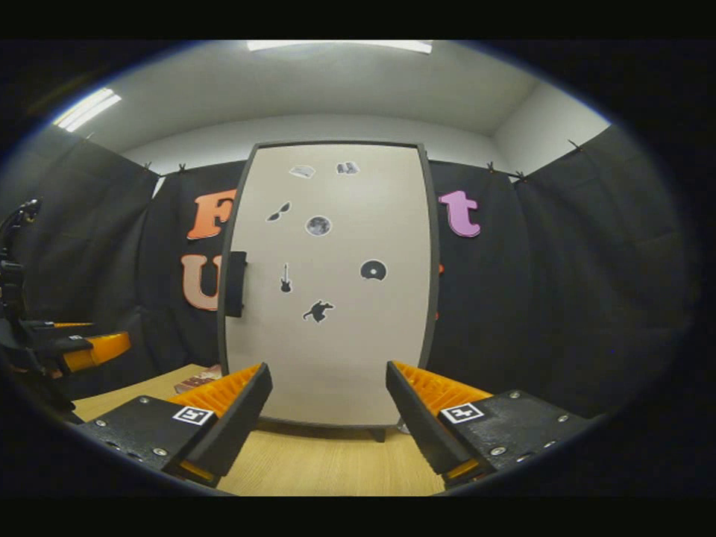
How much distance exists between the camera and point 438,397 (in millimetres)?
90

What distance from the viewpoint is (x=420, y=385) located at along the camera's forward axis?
0.11m

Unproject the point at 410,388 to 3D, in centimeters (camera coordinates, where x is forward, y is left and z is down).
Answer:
(10.3, -3.1, 7.2)

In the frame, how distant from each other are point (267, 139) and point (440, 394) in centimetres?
136.0

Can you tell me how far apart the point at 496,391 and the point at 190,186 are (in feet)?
5.88

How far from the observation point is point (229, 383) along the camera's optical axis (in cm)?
9.6

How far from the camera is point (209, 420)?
5.1 centimetres

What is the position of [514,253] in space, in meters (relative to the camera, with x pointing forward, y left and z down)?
(0.777, -0.686, -0.090)

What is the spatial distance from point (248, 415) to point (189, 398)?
3.3 centimetres

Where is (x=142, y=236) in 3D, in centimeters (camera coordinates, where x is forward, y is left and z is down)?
(67.1, 101.5, -21.9)

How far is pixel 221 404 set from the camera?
0.07m

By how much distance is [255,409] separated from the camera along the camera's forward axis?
0.09 metres

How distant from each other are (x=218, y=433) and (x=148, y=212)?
1218mm

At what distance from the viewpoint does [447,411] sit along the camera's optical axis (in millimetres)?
68

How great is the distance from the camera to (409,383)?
0.357 ft

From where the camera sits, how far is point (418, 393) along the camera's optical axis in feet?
0.32
